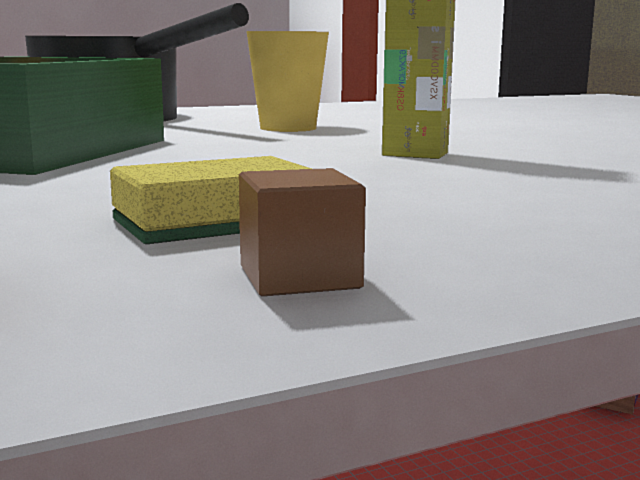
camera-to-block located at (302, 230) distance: 28.0cm
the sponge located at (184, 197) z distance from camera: 35.6cm
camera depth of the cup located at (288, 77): 77.4cm
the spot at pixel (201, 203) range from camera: 36.1cm
